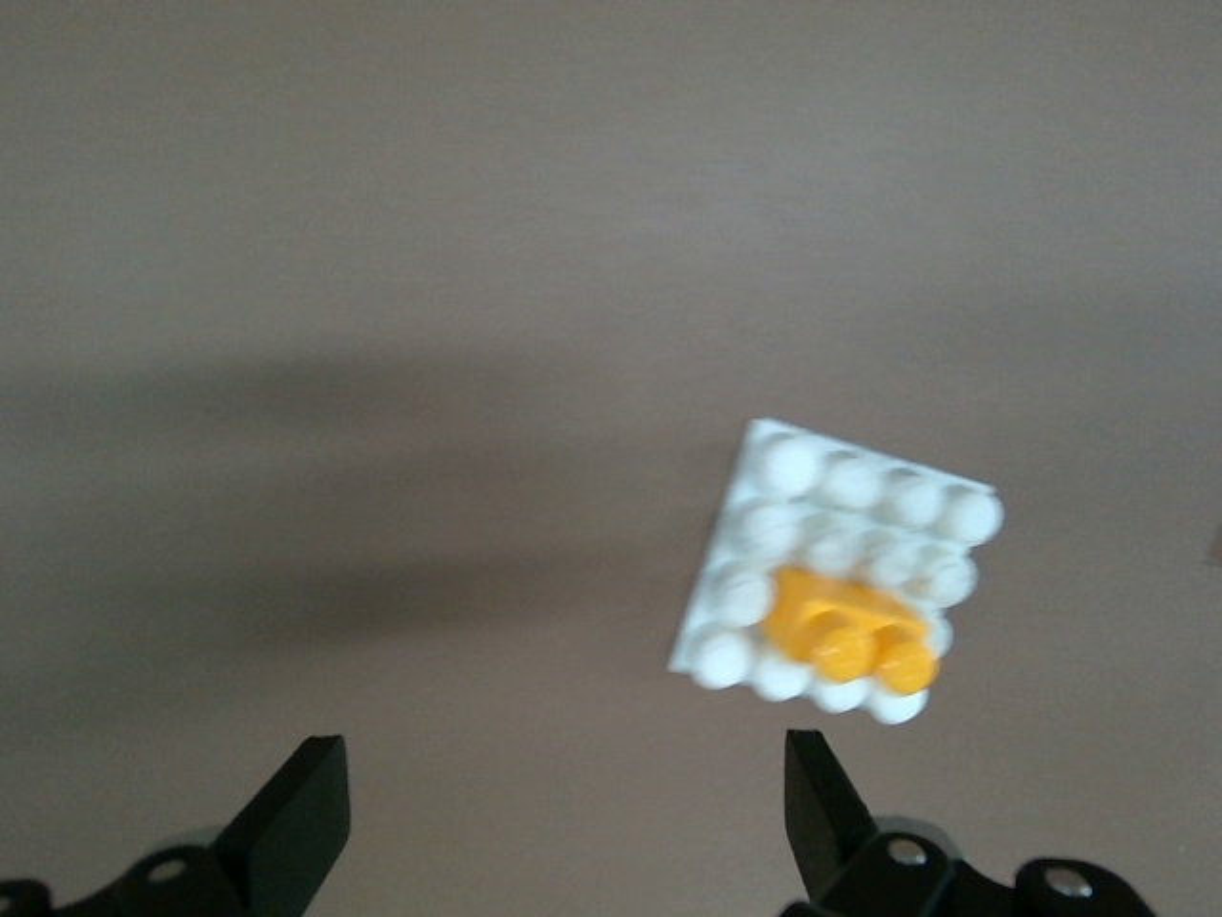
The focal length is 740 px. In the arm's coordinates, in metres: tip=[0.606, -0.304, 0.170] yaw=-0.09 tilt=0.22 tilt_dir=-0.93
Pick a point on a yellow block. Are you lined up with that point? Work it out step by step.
Yellow block: at (854, 635)
Where the gripper would land: (534, 508)
Offset right in the image: about 0.133 m
Offset up in the image: about -0.052 m
Image right, in the arm's axes = (cos(yaw), sin(yaw)) = (cos(-0.09), sin(-0.09)) = (0.996, -0.090)
Image up, in the arm's axes = (-sin(yaw), cos(yaw)) = (0.090, 0.996)
Move = offset right * image right + offset up * image up = 0.133 * (0.996, -0.090) + (-0.052) * (0.090, 0.996) = (0.128, -0.064) m
New position = tip + move = (0.606, -0.304) + (0.128, -0.064) = (0.734, -0.368) m
Length of the move = sqrt(0.128^2 + (-0.064)^2) = 0.143 m
Lined up (within 0.02 m)? 0.143 >= 0.02, so no
